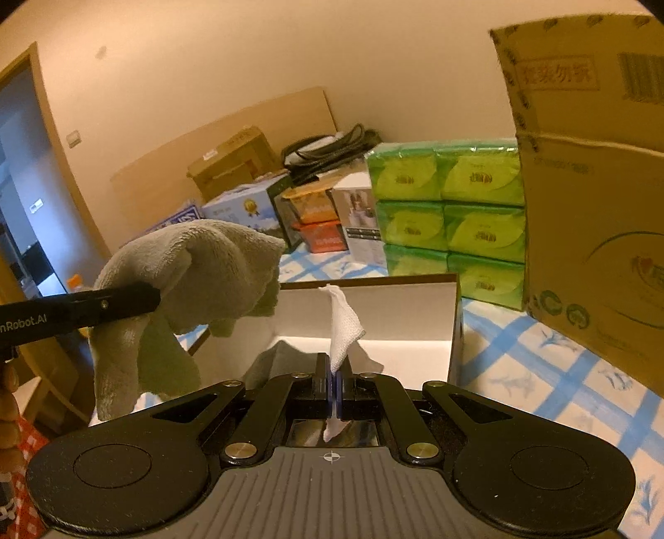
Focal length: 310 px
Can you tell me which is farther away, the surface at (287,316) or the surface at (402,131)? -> the surface at (402,131)
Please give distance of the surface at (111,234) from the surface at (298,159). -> approximately 1.15 meters
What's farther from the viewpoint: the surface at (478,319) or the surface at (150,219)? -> the surface at (150,219)
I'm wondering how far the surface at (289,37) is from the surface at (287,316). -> approximately 1.79 meters
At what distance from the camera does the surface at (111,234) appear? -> approximately 1.45 meters
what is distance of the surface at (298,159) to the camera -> approximately 1.38 meters
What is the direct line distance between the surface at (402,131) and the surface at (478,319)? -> approximately 1.09 meters
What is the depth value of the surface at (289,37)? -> approximately 1.41 meters
